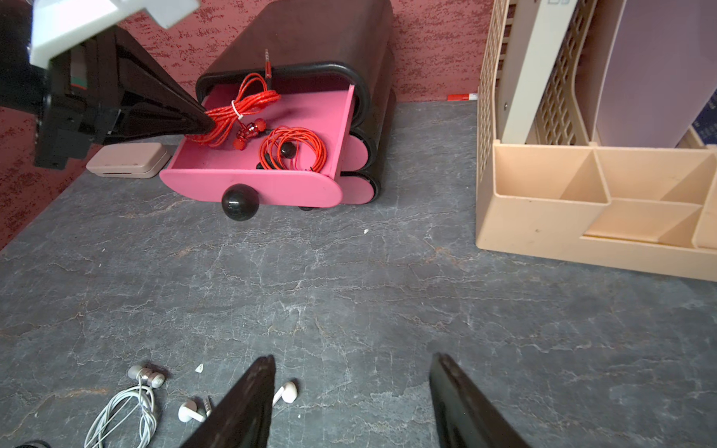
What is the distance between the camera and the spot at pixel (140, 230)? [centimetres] approx. 42.0 cm
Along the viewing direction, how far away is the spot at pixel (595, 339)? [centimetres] approx. 24.7 cm
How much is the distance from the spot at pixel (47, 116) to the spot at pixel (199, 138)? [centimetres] approx. 11.7 cm
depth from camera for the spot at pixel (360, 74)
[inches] approx. 9.3 in
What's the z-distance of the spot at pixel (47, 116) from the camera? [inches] approx. 5.3 in
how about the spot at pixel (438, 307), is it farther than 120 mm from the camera yep
